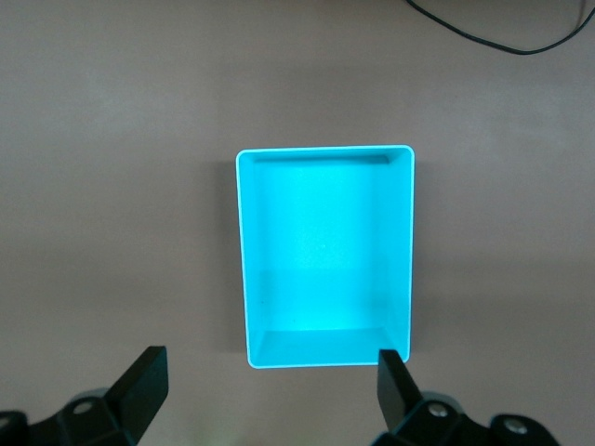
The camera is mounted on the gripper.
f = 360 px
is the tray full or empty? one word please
empty
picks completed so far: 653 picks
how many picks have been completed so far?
653 picks
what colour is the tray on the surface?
the tray is bright blue.
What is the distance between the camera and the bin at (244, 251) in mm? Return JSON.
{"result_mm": 480}
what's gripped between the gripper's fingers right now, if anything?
nothing
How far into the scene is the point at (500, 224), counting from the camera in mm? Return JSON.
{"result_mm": 604}
